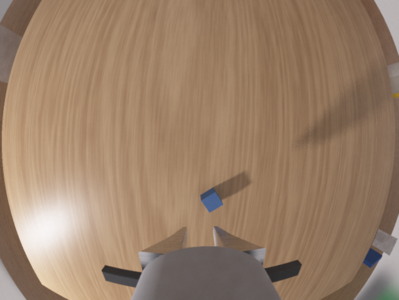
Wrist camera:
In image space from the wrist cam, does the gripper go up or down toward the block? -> Up
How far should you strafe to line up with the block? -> 12 millimetres right
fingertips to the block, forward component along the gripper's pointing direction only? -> ~42 millimetres
